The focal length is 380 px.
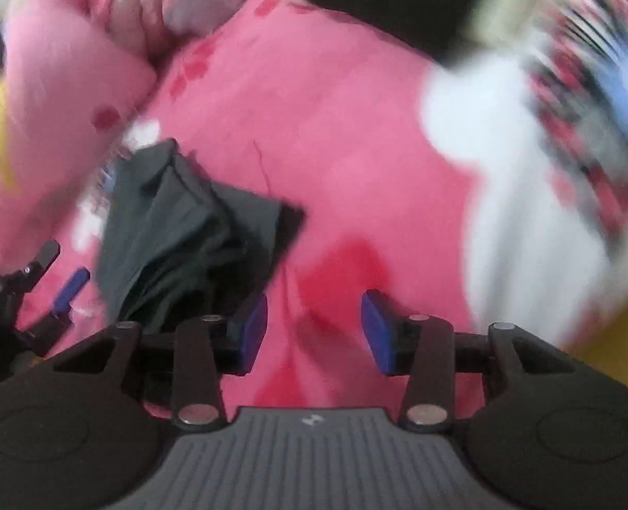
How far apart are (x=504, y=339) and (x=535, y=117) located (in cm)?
9.6

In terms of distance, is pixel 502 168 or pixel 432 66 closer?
pixel 502 168

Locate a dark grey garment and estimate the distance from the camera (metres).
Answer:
[182,239], 0.209 metres

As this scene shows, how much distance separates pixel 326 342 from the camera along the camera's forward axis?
0.523 feet

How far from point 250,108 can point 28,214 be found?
52.8 centimetres

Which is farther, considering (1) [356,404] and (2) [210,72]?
(2) [210,72]

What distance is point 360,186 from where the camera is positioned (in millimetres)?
182

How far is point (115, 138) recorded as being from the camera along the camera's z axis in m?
0.544

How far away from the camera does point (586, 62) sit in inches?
4.74

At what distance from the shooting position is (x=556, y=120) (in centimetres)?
12.5

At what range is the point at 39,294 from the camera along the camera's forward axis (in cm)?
57.9

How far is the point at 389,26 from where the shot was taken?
0.182 m

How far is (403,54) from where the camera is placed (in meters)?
0.202

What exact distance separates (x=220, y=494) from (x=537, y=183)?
139mm

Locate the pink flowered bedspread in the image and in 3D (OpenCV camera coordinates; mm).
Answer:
[332, 141], at (11, -64, 213)

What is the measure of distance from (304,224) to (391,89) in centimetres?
8.9

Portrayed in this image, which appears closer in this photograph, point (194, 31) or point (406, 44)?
point (406, 44)

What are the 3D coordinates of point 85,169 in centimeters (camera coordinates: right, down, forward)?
(-38.2, -13.4, 55.6)

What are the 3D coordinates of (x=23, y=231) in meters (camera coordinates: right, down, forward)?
(-0.549, -0.027, 0.581)
